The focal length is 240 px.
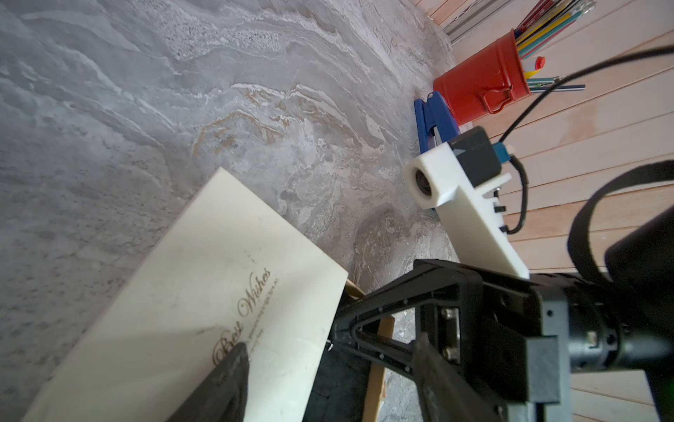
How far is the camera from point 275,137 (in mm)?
171

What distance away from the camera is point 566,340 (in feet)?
0.333

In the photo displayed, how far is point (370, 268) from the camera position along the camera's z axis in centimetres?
21.6

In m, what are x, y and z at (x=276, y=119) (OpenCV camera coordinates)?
(-0.040, -0.067, 0.175)

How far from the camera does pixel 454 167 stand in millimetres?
129

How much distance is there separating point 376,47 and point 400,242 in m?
0.230

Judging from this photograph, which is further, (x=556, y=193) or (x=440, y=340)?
(x=556, y=193)

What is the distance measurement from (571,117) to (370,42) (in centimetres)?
49.7

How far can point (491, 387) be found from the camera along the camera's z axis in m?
0.115

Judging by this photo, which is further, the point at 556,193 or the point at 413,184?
the point at 556,193

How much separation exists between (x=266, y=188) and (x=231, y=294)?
0.251 feet

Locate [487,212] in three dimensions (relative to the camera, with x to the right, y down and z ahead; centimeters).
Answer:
(8.5, -0.1, 12.7)

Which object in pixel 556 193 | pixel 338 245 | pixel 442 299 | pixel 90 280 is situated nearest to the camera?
pixel 90 280

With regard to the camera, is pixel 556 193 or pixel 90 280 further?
pixel 556 193

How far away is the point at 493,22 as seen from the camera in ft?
1.752

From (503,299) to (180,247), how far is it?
0.151m

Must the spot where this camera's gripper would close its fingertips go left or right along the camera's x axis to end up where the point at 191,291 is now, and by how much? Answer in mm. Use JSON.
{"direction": "left", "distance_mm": 53}

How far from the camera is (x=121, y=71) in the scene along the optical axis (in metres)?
0.117

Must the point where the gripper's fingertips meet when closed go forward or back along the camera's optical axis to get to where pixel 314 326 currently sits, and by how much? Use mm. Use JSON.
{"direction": "forward", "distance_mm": 28}

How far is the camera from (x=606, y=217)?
0.489 m

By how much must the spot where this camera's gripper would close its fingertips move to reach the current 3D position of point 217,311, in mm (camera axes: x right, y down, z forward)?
(-46, -15, 0)

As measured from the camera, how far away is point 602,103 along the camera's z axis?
18.17 inches

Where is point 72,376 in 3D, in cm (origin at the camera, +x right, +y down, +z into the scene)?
(-7.4, 4.3, 6.7)

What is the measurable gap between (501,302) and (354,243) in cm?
11.1

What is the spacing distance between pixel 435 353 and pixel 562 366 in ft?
0.219

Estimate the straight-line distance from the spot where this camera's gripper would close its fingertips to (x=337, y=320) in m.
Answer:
0.046

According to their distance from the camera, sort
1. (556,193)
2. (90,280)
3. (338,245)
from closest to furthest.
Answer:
(90,280) → (338,245) → (556,193)
